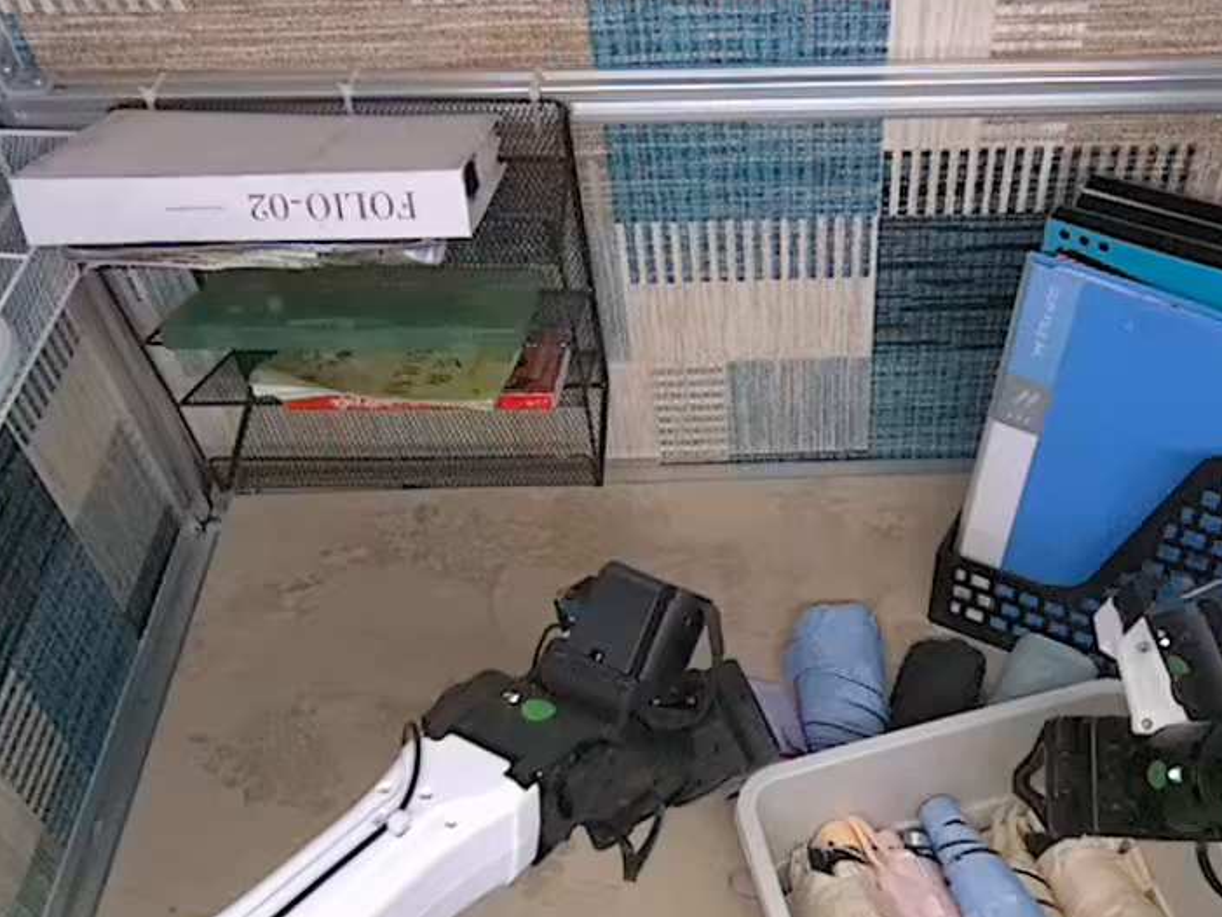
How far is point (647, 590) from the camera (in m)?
0.653
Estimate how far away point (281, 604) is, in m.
1.142
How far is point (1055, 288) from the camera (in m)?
0.925
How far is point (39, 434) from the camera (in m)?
1.024
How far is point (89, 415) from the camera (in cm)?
110.7
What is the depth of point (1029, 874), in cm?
92.3
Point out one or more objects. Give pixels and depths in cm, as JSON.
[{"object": "black wire shelf rack", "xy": [469, 361], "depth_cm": 103.8}, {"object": "white folio box", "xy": [128, 178], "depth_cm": 81.2}, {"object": "grey green folded umbrella", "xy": [1034, 663], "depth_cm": 105.1}, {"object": "green book on shelf", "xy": [222, 309], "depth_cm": 99.4}, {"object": "black folded umbrella", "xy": [938, 675], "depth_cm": 106.3}]
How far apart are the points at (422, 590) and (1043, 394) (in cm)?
56.2
